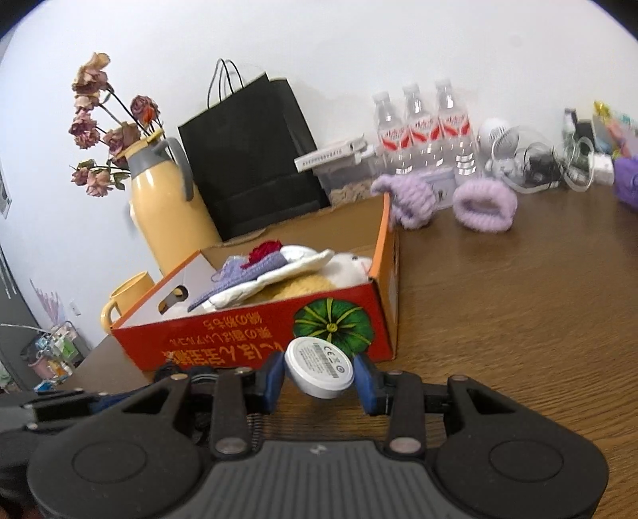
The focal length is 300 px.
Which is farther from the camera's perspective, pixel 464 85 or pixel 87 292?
pixel 87 292

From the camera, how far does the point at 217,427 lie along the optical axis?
62mm

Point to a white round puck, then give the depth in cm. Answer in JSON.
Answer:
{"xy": [319, 371], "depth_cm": 12.3}

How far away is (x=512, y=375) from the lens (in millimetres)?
158

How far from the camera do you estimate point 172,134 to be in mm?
640

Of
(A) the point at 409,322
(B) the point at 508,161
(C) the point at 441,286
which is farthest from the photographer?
(B) the point at 508,161

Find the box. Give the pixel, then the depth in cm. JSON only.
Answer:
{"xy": [239, 343], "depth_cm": 24.1}

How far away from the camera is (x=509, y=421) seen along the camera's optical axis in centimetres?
5.7

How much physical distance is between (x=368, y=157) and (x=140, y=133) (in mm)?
494

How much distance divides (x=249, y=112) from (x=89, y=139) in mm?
433

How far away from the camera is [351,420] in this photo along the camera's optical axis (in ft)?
0.59

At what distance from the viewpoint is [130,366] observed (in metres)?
0.36

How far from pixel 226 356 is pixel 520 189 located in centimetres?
52.1

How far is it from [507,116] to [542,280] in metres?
0.45

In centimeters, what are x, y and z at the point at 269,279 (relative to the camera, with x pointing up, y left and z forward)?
(0.7, 4.1, 24.0)

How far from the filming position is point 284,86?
49.4 cm

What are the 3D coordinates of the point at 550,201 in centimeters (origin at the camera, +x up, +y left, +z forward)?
(13.4, -35.7, 34.3)

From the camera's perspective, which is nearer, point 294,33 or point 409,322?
point 409,322

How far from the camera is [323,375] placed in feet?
0.40
